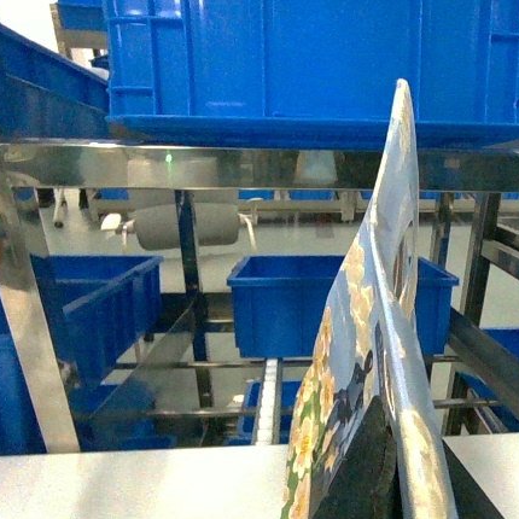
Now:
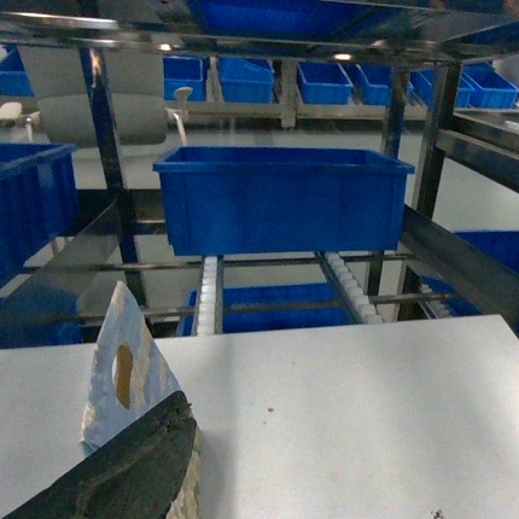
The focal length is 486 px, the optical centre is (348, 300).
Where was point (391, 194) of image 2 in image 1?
[437, 305]
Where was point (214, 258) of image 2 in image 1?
[274, 361]
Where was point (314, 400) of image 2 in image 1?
hidden
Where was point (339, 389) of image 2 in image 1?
hidden
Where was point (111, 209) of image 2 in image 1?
[188, 312]
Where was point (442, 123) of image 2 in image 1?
[486, 232]
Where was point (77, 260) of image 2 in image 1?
[158, 358]
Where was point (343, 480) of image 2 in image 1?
out of view
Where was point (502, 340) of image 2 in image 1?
out of view
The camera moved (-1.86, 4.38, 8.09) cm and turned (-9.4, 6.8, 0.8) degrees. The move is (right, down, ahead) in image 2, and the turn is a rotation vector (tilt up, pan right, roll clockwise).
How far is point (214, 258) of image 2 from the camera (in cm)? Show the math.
Same point in image 1: (274, 361)
Lens distortion: small
With the camera's turn undone = (274, 361) rotated by (9.4, -6.8, -0.8) degrees = (215, 283)
Disparity in y = 283 - 258 = 25 px
Pixels from centre = 283 - 300 = -17 px
Depth = (focal length · move down - pixels from centre · move ahead) / disparity = (486 · 4.38 - (-17) · 8.09) / 25 = (2128.68 - (-137.53)) / 25 = 2266.21 / 25 = 90.6 cm
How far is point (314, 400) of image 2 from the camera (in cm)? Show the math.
Same point in image 1: hidden, so can't triangulate
Depth ≈ 44.1 cm
